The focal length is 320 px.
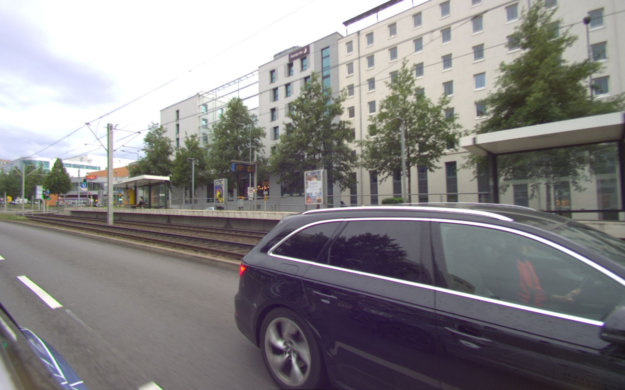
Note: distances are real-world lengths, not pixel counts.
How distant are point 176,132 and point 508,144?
66.2m

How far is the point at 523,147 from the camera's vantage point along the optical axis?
11.1 m

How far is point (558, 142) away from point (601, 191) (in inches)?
806

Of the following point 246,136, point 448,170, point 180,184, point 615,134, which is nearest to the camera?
point 615,134

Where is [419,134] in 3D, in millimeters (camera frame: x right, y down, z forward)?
(9525, -4964, 27650)

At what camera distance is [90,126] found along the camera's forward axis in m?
23.6

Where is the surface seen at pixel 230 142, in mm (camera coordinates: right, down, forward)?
(-9706, -6327, 40721)

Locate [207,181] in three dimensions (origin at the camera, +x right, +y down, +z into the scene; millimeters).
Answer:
(-15607, -1849, 50609)

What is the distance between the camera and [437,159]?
2702cm

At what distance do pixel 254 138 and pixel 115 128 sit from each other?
19.6m

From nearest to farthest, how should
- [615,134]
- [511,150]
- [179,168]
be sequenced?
[615,134] < [511,150] < [179,168]

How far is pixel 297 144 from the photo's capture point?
30.1 m

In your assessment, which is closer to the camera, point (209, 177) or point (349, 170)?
point (349, 170)

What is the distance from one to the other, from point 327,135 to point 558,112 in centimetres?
1892

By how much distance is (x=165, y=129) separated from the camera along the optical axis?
69.3 metres

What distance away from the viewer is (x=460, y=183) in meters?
31.4

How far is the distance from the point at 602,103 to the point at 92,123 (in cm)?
3256

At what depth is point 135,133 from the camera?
26.0m

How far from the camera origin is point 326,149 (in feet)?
119

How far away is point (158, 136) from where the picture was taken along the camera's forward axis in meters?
60.0

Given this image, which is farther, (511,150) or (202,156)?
(202,156)

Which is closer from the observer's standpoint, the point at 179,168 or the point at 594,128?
the point at 594,128

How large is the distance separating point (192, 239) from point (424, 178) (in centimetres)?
2684
